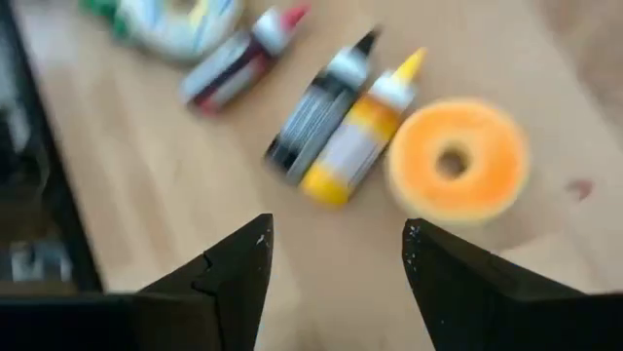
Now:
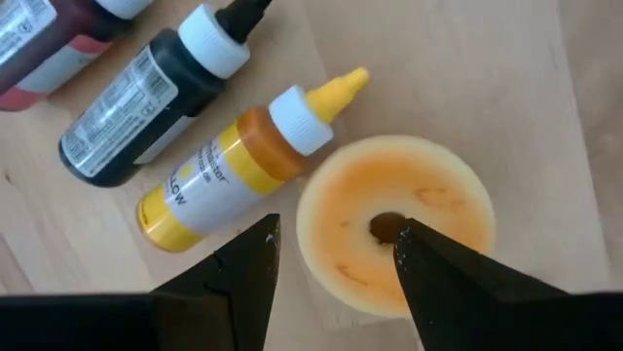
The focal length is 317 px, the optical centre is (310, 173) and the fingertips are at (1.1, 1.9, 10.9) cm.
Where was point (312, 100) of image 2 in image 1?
[396, 76]
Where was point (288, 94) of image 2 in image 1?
[383, 75]
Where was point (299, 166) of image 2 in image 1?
[394, 120]
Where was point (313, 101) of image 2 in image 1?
[397, 76]
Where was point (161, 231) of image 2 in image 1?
[318, 187]
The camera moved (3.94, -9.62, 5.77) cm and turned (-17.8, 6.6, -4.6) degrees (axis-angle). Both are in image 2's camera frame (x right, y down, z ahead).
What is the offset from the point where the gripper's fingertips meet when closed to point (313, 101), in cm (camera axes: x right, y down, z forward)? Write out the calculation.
In image 1: (397, 76)
Lens distortion: small
Without the rotation = (397, 76) rotated by (17.8, -6.6, 4.6) degrees = (382, -35)
Parallax in y = -35 - 101 = -136 px
Pixels from centre = -35 - 173 = -208 px
Depth = (focal length · move down - pixels from centre · move ahead) / parallax = (317 · (-9.62) - (-208) · 5.77) / (-136) = (-3049.54 - (-1200.16)) / (-136) = -1849.38 / (-136) = 13.6 cm
Right of the camera = (x - centre x) · depth / focal length = (313 - 310) · 13.6 / 317 = 0.1 cm
Down from the camera = (y - centre y) · depth / focal length = (101 - 173) · 13.6 / 317 = -3.1 cm
From the fingertips = (right, down, depth) - fingertips = (0.1, -3.1, 13.6) - (1.1, 1.9, 10.9) = (-1.0, -5.0, 2.7) cm
Would the fingertips close on that exact spot? no
